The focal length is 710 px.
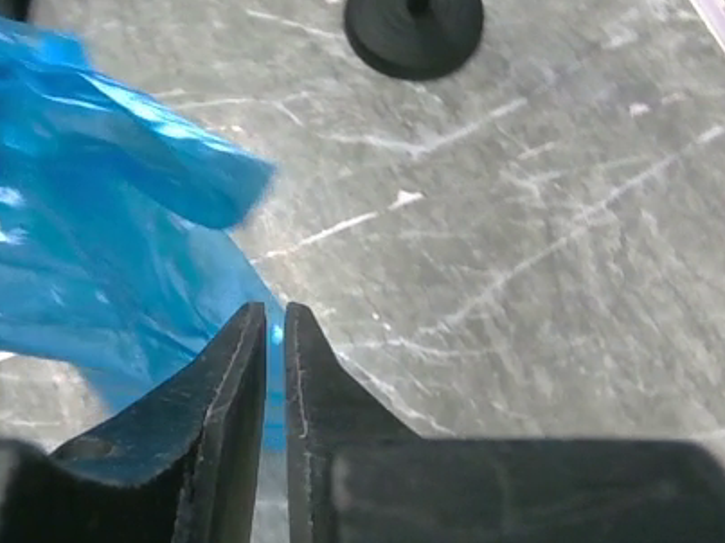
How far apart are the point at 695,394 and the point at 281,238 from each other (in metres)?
0.305

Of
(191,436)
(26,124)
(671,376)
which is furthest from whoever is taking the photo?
(671,376)

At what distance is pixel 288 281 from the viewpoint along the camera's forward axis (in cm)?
50.0

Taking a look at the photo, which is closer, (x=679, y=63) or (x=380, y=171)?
(x=380, y=171)

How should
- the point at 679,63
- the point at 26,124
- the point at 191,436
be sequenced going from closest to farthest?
the point at 191,436
the point at 26,124
the point at 679,63

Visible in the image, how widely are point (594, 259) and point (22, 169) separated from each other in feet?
1.512

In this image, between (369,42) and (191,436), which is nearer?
(191,436)

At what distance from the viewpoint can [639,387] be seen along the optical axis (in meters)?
0.505

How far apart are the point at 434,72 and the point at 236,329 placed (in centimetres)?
45.1

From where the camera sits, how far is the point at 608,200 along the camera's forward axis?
53.7 centimetres

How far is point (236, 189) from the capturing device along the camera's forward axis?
118 millimetres

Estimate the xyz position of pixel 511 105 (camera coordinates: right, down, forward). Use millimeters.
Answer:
(114, -128, 549)

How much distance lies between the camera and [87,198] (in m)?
0.130

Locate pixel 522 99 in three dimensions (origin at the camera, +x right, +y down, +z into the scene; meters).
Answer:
(0.123, -0.133, 0.551)

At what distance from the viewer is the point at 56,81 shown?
0.112m

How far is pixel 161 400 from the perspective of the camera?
9.4 centimetres

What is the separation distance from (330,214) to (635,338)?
23.1 cm

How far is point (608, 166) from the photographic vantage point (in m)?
0.544

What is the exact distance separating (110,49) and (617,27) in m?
0.405

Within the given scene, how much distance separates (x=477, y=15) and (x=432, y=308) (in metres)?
0.233

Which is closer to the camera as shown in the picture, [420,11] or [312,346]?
[312,346]

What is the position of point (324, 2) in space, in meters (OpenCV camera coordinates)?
(-0.030, -0.216, 0.558)

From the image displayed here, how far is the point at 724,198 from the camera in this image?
54.5 cm
